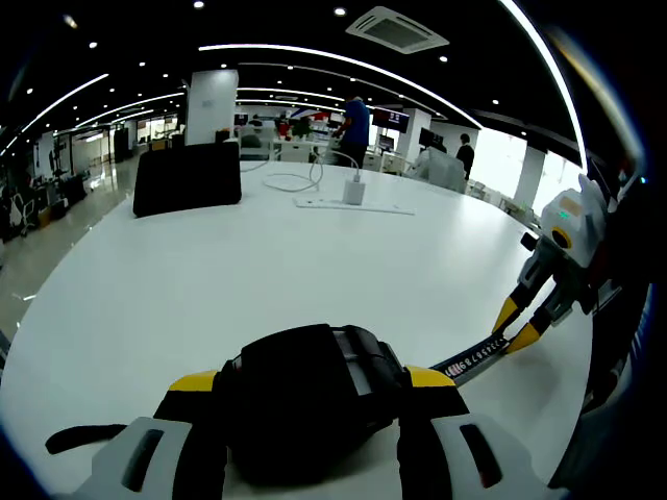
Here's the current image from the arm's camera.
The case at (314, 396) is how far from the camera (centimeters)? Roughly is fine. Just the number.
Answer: 6
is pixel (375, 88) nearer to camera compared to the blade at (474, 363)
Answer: no
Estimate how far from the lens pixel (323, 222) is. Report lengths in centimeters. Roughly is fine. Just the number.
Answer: 38
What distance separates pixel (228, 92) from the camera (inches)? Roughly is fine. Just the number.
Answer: 154
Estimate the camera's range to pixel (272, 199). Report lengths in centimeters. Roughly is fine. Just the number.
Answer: 44
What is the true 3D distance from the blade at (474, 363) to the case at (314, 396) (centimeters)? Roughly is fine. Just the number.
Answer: 18
